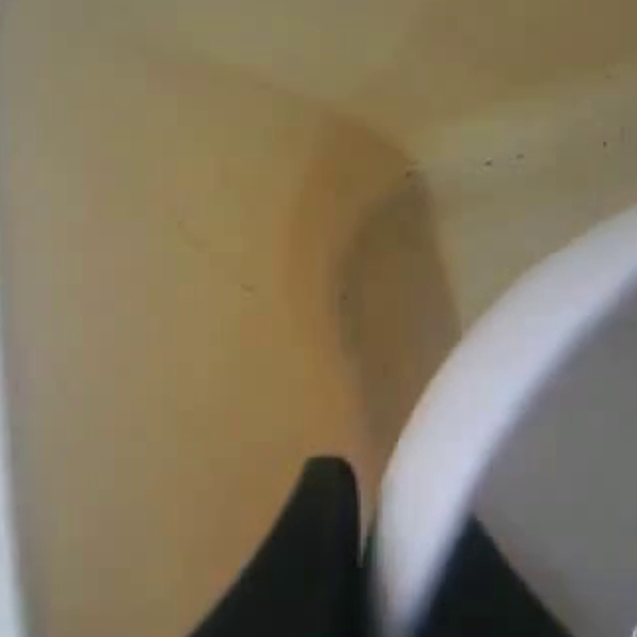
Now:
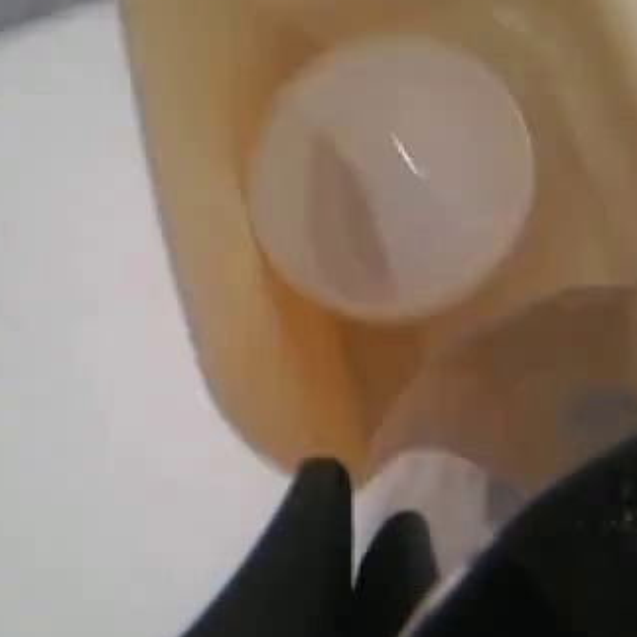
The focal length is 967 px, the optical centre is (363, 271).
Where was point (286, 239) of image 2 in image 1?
hidden
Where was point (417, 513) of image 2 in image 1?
on the gripper
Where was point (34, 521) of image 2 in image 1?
out of view
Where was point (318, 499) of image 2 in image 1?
on the gripper
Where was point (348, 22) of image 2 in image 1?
[425, 101]
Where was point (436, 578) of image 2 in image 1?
on the gripper
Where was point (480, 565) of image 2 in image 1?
on the gripper
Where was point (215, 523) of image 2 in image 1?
out of view
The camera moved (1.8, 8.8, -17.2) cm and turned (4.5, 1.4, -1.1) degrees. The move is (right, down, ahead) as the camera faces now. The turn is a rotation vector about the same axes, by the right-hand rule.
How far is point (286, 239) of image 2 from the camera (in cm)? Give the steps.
Match in image 1: hidden, so can't triangulate
Estimated depth ≈ 38.8 cm
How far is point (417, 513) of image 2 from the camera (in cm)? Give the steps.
Match in image 1: it moves with the camera, so can't triangulate
Estimated depth ≈ 10.1 cm
